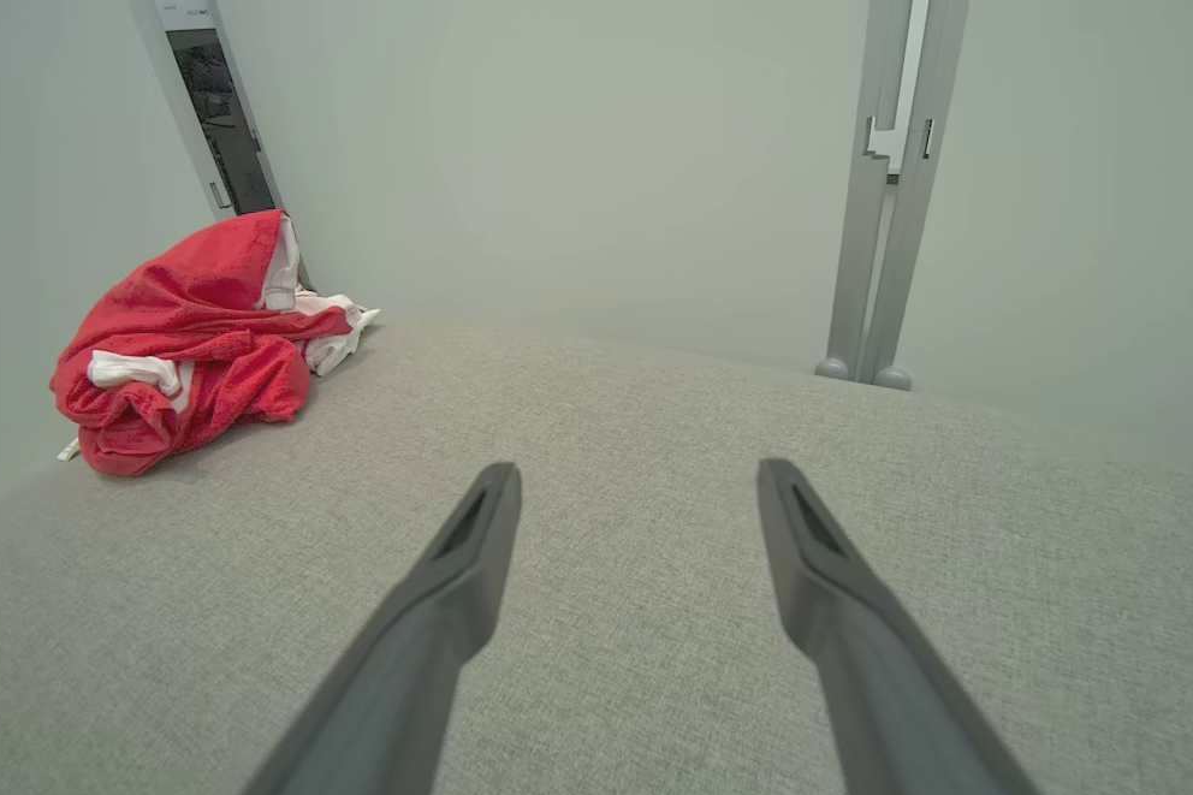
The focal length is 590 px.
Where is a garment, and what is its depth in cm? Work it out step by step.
Position in the image: (190, 343)
Edge pixels: (142, 265), (241, 422)
Apparent size = √((241 − 142)² + (422 − 265)²) = 186 px
Physical size ≈ 11.6 cm
Depth = focal length × physical size ÷ apparent size = 590 × 11.6 ÷ 186 = 36.8 cm
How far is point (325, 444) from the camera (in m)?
0.384
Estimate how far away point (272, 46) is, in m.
0.875
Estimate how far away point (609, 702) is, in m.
0.219
